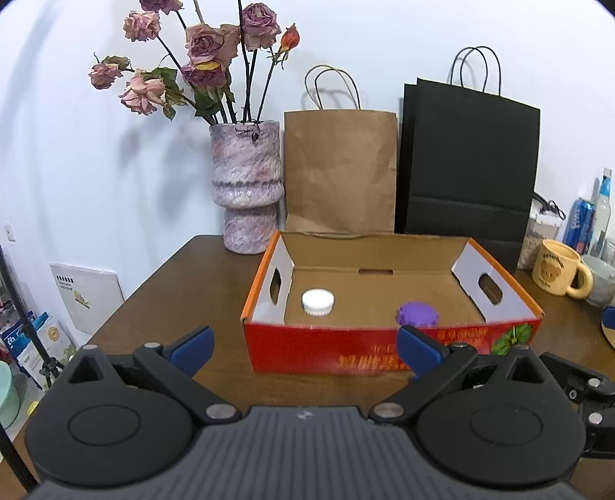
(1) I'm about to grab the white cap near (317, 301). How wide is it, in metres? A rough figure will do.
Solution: Looks like 0.04 metres.
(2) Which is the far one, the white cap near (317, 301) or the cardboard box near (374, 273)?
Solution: I'd go with the cardboard box.
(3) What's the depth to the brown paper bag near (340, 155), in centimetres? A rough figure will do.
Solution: The depth is 49 centimetres.
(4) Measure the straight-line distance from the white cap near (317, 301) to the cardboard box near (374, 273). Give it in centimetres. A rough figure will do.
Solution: About 15 centimetres.
